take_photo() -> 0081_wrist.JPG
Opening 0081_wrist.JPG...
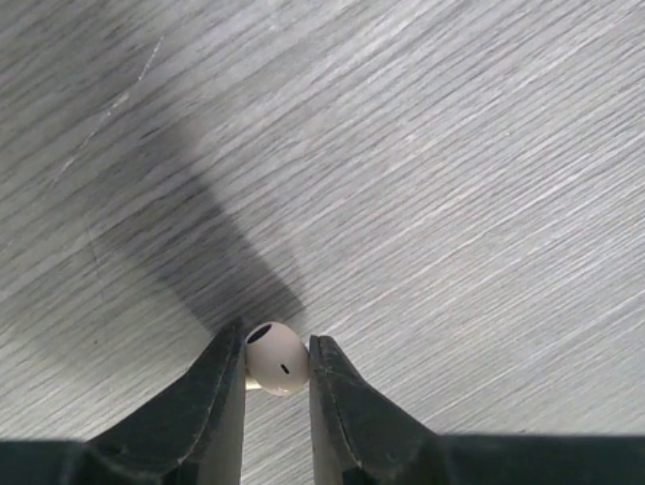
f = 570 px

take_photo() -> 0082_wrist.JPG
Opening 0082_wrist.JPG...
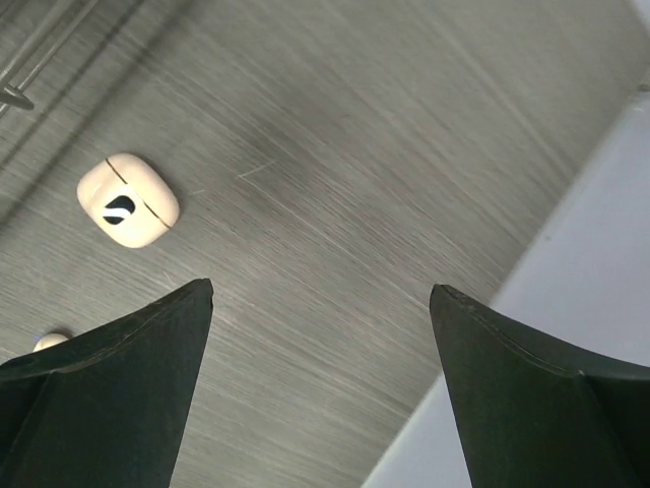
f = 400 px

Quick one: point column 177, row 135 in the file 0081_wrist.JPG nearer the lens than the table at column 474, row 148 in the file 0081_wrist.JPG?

Yes

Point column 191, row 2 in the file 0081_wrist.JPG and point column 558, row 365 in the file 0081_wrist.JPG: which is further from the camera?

Point column 558, row 365 in the file 0081_wrist.JPG

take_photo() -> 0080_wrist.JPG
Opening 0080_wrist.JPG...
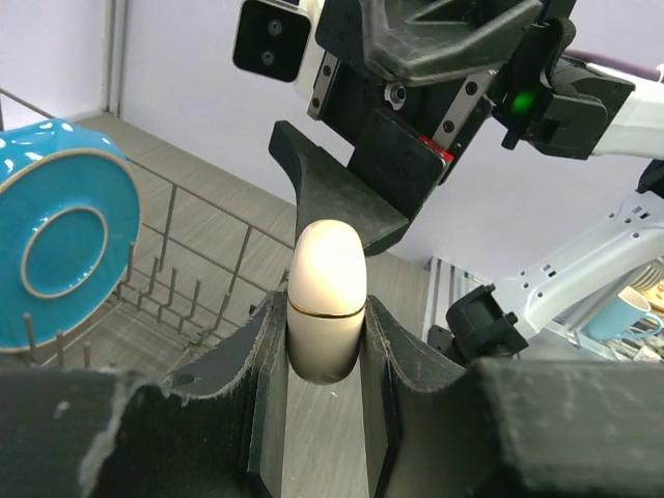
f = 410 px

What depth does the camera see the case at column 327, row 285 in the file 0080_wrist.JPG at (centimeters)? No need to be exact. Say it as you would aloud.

Eleven centimetres

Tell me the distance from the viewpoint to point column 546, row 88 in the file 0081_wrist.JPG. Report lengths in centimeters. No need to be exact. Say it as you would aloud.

Fourteen centimetres

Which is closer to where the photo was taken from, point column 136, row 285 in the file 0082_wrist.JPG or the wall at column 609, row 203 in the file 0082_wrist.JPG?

Point column 136, row 285 in the file 0082_wrist.JPG

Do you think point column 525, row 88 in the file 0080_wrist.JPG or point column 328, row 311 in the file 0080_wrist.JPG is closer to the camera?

Point column 328, row 311 in the file 0080_wrist.JPG

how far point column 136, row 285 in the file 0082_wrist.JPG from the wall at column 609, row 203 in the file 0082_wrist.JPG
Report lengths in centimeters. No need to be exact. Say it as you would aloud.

Forty-two centimetres

